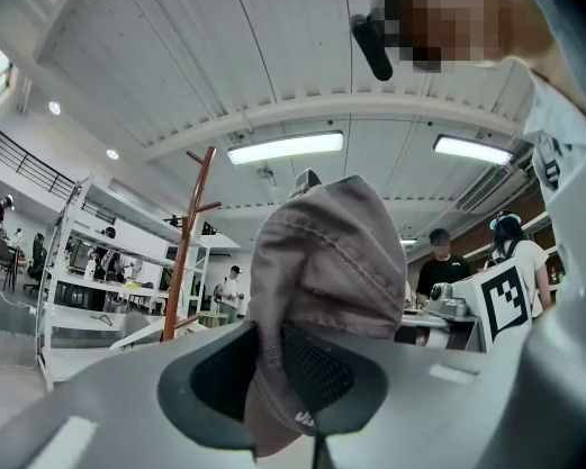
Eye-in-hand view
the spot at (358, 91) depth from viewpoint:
135cm
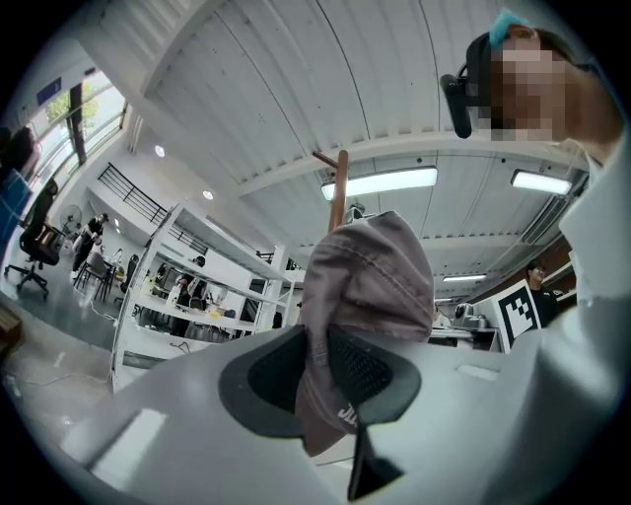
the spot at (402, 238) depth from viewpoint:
11cm
